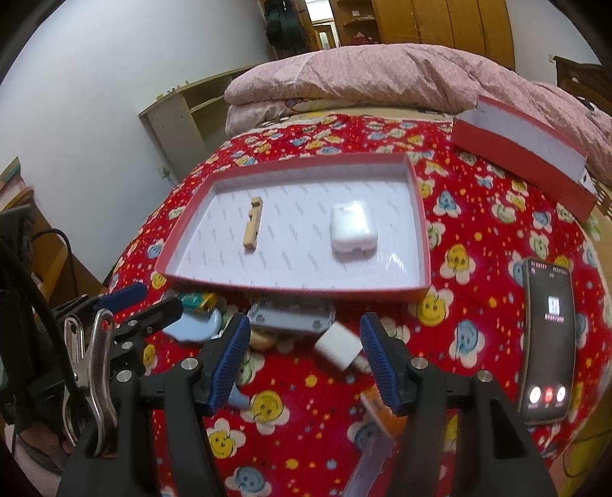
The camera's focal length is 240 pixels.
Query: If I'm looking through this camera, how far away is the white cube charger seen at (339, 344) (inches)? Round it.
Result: 6 inches
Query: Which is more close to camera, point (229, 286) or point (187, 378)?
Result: point (187, 378)
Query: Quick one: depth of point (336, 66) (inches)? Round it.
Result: 23 inches
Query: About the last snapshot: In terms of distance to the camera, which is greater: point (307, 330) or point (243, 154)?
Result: point (243, 154)
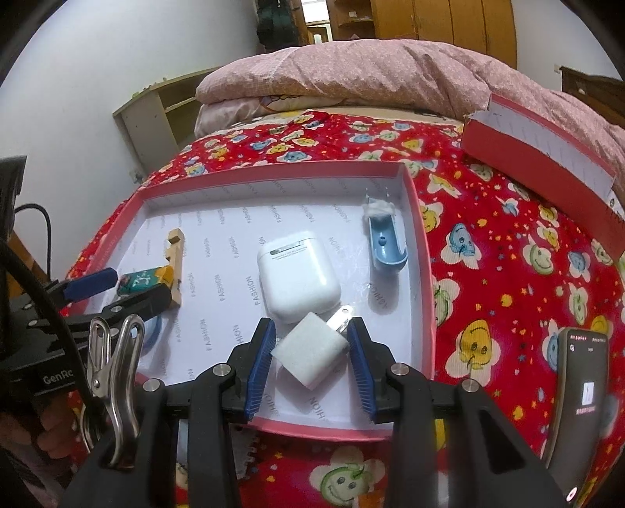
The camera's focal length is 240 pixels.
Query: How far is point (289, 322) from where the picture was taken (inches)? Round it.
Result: 5 inches
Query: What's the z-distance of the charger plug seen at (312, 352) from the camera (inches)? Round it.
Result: 4 inches
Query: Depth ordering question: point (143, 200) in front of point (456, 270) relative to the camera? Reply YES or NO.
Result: NO
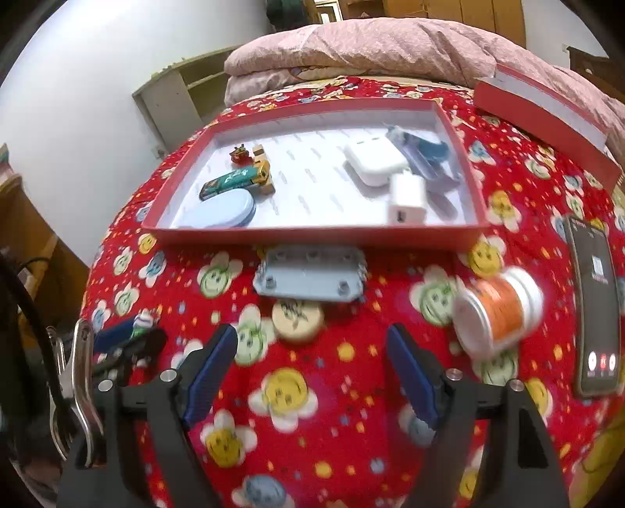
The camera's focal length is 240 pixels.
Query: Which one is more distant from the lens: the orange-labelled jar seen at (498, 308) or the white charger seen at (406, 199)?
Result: the white charger
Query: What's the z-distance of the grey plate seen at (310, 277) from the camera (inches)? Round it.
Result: 6 inches
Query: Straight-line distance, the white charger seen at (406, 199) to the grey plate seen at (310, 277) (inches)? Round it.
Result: 3 inches
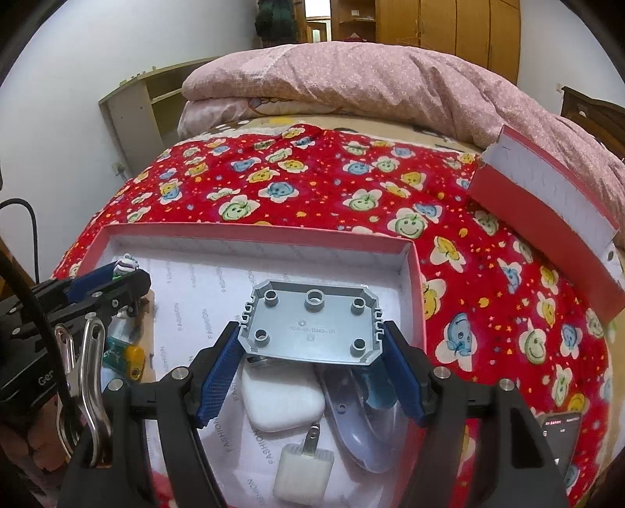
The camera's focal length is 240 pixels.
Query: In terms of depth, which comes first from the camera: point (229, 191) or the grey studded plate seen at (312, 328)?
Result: the grey studded plate seen at (312, 328)
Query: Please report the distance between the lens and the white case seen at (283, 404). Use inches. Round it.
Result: 4 inches
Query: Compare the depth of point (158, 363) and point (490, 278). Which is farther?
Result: point (490, 278)
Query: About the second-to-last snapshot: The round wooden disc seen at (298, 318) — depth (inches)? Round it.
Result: 5 inches
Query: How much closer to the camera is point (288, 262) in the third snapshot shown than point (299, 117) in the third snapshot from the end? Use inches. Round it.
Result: 9 inches
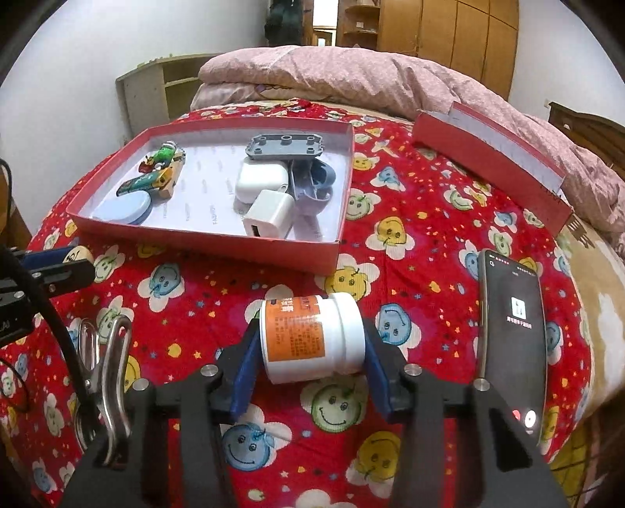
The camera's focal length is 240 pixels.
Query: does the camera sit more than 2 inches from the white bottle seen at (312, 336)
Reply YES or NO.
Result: YES
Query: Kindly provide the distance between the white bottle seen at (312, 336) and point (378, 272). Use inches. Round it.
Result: 3 inches
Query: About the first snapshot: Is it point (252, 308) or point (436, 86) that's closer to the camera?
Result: point (252, 308)
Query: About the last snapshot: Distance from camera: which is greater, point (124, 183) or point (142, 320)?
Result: point (124, 183)
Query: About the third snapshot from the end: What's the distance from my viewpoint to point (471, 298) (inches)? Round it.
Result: 4 inches
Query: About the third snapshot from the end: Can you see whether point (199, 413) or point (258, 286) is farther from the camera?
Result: point (258, 286)
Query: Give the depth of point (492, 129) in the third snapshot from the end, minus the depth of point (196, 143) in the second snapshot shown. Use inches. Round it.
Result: -11 inches
